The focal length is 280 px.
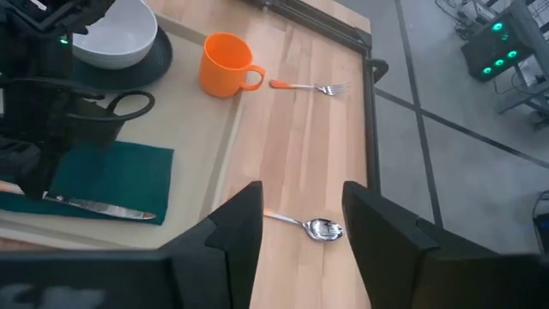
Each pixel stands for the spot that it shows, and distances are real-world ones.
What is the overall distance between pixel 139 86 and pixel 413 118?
2.343 meters

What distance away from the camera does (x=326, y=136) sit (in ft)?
2.029

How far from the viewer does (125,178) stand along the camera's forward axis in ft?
1.343

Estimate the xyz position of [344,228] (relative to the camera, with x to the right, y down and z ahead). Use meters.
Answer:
(0.133, 0.145, 0.530)

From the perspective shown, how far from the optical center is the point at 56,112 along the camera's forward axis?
0.947 feet

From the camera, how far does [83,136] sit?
322 mm

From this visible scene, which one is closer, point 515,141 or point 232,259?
point 232,259

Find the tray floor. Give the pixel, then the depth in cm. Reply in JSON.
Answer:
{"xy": [190, 159], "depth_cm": 46.7}

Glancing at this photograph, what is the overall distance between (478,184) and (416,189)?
0.741 m

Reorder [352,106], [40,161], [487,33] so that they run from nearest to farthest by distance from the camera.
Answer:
1. [40,161]
2. [352,106]
3. [487,33]

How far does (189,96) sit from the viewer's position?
52.1 cm

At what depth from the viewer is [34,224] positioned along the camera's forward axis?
1.131 feet

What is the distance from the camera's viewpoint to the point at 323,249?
0.495m

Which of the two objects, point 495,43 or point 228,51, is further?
point 495,43

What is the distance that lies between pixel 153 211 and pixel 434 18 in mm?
4168

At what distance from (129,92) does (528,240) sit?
2.980 m

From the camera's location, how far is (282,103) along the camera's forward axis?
0.612m

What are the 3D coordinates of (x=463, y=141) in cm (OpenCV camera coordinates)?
(170.3, -11.2, 247.4)
